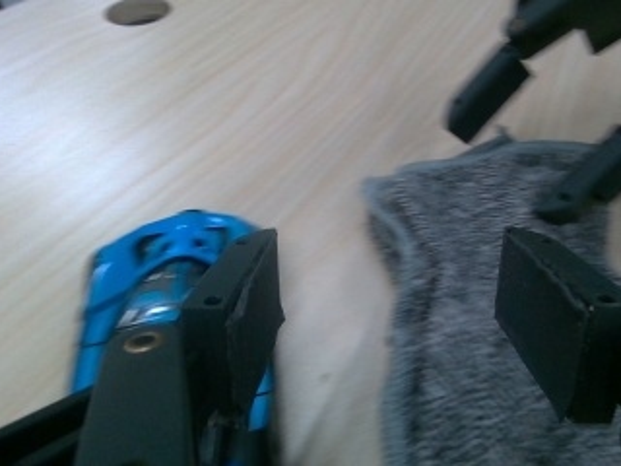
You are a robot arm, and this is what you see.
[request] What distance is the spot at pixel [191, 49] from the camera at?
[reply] ~0.307 metres
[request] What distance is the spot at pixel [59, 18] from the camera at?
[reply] ~0.334 metres
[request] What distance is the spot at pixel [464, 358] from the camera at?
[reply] ~0.123 metres
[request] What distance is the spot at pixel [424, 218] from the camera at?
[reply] ~0.170 metres
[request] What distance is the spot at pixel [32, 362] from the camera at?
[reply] ~0.170 metres
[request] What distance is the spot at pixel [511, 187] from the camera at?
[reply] ~0.174 metres
